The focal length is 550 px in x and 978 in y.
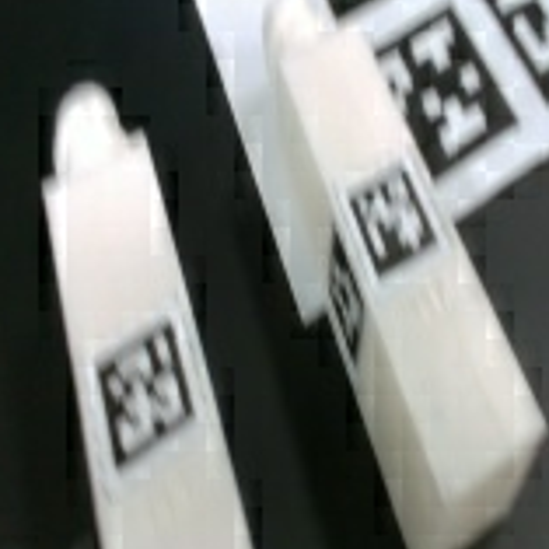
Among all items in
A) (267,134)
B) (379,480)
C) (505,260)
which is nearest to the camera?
(379,480)

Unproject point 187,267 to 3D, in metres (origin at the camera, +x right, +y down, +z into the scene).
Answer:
(-0.030, -0.001, 0.194)

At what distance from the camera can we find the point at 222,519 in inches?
5.06

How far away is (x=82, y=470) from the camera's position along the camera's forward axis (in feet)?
0.549

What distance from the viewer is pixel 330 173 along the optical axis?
0.168m

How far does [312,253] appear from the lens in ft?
0.624

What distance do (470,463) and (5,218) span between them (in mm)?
165

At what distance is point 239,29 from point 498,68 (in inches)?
4.25

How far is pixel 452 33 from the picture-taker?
0.235 m

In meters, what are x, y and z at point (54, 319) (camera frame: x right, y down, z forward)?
(-0.073, 0.009, 0.187)

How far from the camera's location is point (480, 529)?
0.487 feet

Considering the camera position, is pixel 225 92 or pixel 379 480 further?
pixel 225 92

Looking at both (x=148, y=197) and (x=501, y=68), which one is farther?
(x=501, y=68)

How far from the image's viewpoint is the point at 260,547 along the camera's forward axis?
0.514ft

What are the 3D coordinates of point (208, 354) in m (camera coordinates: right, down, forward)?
(-0.022, 0.015, 0.180)

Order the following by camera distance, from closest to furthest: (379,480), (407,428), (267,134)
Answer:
(407,428)
(379,480)
(267,134)

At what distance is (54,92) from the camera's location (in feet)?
0.745

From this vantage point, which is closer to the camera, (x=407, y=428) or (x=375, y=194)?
(x=407, y=428)

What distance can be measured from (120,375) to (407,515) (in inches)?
3.13

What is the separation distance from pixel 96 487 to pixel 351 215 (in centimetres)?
8.1

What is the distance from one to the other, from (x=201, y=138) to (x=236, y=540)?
0.112m

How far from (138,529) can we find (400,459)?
68mm

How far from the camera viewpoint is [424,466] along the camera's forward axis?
0.440ft
